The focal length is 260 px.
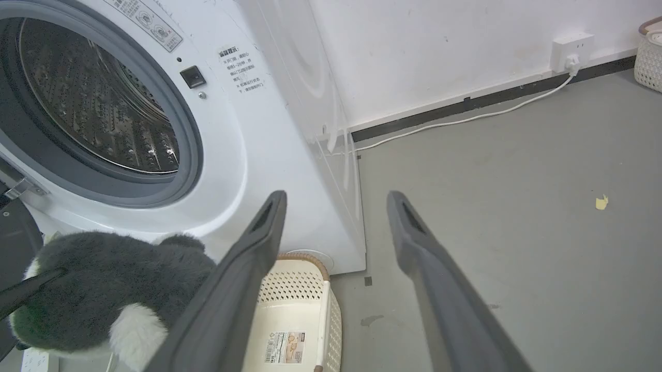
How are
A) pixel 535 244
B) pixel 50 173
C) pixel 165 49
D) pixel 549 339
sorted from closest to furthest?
pixel 165 49
pixel 549 339
pixel 50 173
pixel 535 244

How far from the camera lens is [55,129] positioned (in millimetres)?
436

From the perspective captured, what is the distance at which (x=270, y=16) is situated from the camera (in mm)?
306

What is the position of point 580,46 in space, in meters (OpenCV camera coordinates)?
(0.707, -0.381, 0.673)

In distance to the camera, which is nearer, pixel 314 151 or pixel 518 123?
pixel 314 151

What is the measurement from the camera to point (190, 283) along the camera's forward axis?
290mm

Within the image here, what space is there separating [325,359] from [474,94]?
0.830 m

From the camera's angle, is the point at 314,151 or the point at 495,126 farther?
the point at 495,126

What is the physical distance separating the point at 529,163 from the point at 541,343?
0.424 meters

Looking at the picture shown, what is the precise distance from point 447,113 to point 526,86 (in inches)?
9.59

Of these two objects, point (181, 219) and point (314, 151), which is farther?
point (181, 219)

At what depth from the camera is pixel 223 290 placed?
65mm

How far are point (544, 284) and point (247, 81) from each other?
0.574 meters

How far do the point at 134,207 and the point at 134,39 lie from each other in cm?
31.5

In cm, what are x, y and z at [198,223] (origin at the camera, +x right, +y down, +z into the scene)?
(-24.5, 8.0, 47.3)

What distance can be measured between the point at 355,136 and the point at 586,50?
2.333 ft

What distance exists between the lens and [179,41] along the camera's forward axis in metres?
0.270

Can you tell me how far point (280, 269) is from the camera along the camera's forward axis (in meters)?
0.495

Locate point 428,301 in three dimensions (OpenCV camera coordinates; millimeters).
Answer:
(27, 33, 68)

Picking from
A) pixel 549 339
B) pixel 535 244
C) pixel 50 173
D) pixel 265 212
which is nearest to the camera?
pixel 265 212

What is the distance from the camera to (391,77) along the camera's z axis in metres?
0.777

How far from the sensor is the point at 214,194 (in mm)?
422

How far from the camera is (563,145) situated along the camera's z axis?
62.2cm
